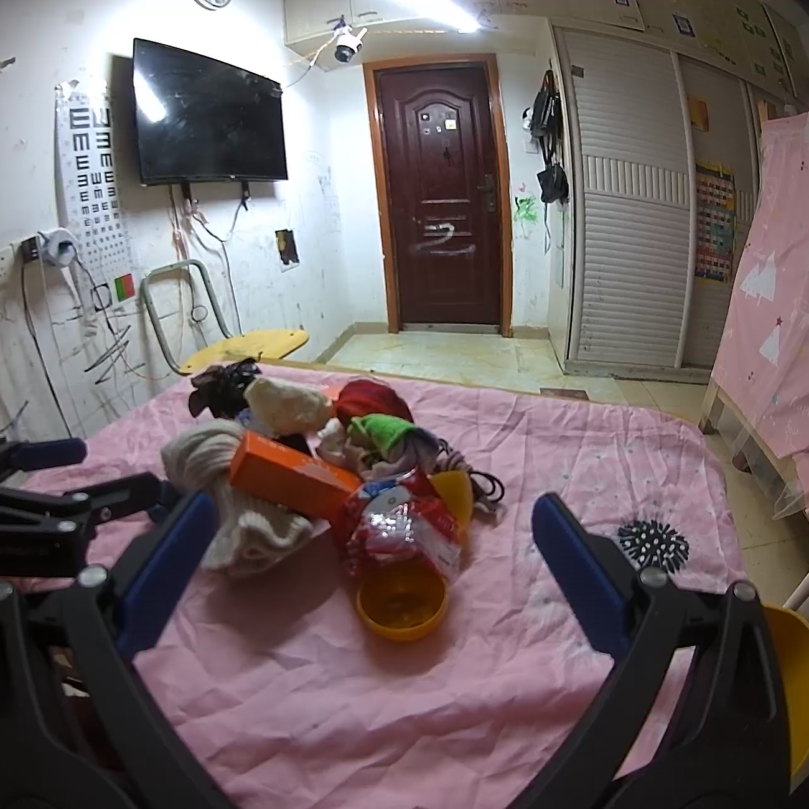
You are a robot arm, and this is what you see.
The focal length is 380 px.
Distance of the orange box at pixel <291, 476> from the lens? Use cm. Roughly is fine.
roughly 19 centimeters
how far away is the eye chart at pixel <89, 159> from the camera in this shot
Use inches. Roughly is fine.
roughly 28 inches
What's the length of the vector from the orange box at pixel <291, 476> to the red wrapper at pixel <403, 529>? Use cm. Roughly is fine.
roughly 6 centimeters
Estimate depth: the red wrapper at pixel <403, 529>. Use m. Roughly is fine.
roughly 0.17 meters
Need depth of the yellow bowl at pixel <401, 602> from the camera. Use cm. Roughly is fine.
roughly 17 centimeters
